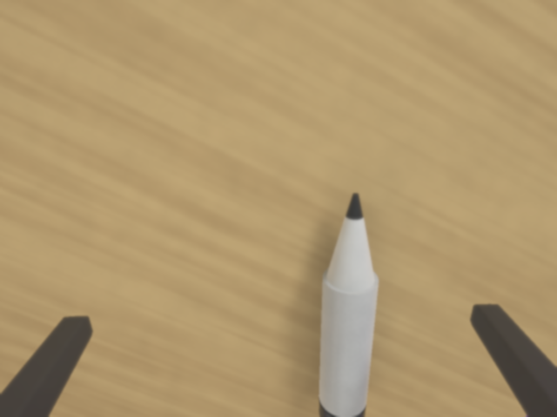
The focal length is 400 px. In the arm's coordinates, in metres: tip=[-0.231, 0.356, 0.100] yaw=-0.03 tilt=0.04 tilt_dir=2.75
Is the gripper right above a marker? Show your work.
Marker: at (347, 321)
Going straight down, the gripper lands at: (282, 258)
Error right in the image ≈ 0.018 m
Error up in the image ≈ -0.011 m
Image right, in the arm's axes = (cos(yaw), sin(yaw)) = (cos(-0.03), sin(-0.03)) = (1.000, -0.030)
Image up, in the arm's axes = (-sin(yaw), cos(yaw)) = (0.030, 1.000)
Move = error right × image right + error up × image up = 0.018 × (1.000, -0.030) + (-0.011) × (0.030, 1.000) = (0.018, -0.012) m
New position = tip + move = (-0.231, 0.356) + (0.018, -0.012) = (-0.213, 0.344) m
Distance to move = √(0.018² + (-0.012)²) = 0.022 m
Lined up (within 0.02 m)? 0.022 ≥ 0.02, so no
